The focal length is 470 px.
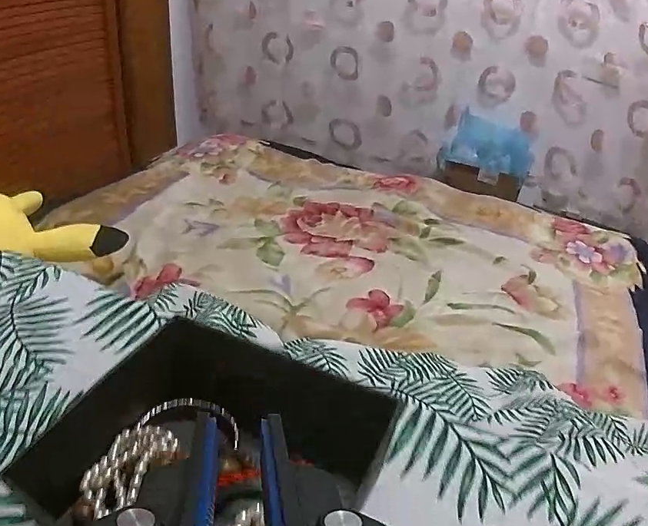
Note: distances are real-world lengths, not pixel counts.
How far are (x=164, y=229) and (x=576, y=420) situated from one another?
33.85 inches

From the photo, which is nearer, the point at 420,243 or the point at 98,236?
the point at 98,236

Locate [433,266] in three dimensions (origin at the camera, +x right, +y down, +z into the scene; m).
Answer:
(0.230, 0.005, 0.979)

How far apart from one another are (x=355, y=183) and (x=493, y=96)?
0.881 meters

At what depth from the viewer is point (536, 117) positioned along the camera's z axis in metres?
1.725

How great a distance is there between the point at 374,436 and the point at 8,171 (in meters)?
1.087

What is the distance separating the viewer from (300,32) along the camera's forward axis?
189.5 cm

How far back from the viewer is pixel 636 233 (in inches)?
66.56

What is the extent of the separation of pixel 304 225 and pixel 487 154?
105.2 centimetres

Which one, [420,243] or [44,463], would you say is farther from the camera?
[420,243]

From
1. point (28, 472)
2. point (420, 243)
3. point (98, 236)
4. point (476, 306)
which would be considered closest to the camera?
point (28, 472)

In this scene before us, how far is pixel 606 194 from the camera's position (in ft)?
5.557

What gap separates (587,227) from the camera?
1205mm

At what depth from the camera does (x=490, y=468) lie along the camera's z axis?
23.4cm

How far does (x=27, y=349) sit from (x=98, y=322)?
0.189ft

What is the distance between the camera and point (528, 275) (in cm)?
98.8

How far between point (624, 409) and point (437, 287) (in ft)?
1.414

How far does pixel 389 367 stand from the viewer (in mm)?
673

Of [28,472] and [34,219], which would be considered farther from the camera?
[34,219]

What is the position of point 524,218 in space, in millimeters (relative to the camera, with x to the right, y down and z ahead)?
(550, -130, 1209)

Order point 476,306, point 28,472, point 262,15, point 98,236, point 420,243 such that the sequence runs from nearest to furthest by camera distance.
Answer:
point 28,472 < point 98,236 < point 476,306 < point 420,243 < point 262,15

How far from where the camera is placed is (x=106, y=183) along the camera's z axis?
1.269 meters

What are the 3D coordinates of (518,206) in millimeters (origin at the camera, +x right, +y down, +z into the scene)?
(556, -169, 1263)
